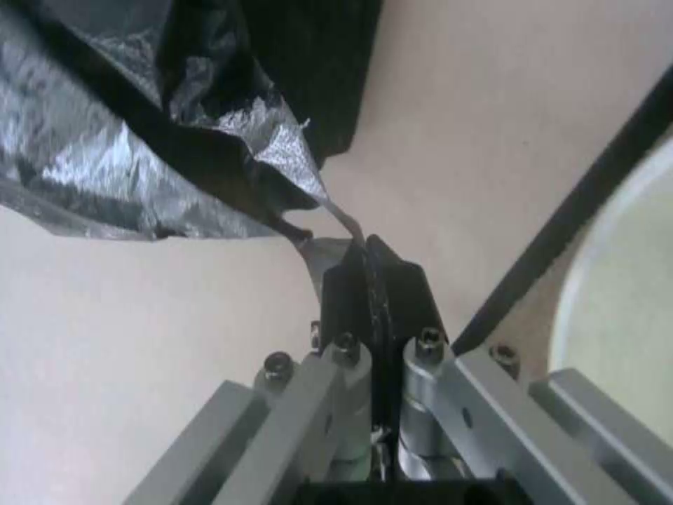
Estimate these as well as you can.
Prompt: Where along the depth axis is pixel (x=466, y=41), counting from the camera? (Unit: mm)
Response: Roughly 356 mm.

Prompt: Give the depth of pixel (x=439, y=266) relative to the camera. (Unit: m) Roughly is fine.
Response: About 0.55 m.

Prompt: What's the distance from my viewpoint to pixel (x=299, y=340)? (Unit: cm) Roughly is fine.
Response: It's 60 cm away.

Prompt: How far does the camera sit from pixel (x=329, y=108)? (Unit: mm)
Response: 326 mm or so.

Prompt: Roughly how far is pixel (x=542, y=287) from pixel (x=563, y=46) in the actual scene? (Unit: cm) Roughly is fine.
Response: Close to 32 cm.

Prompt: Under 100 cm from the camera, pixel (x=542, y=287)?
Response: Yes

